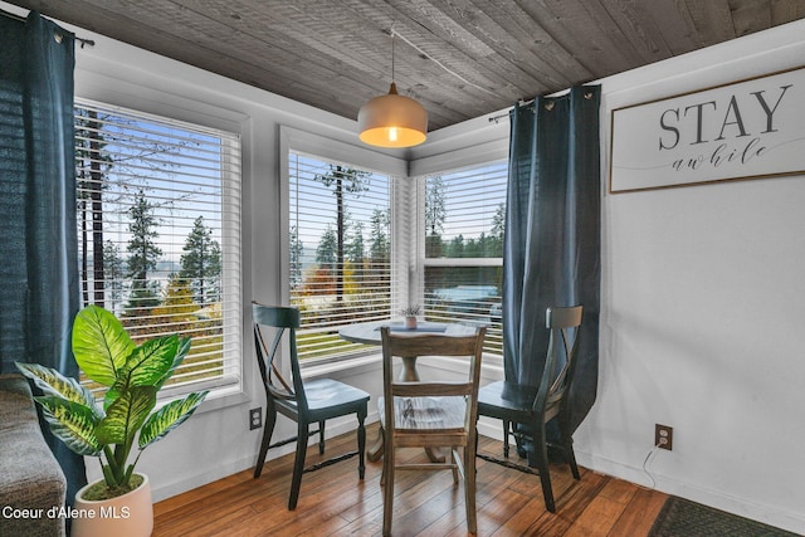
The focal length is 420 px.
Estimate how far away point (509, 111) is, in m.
2.88
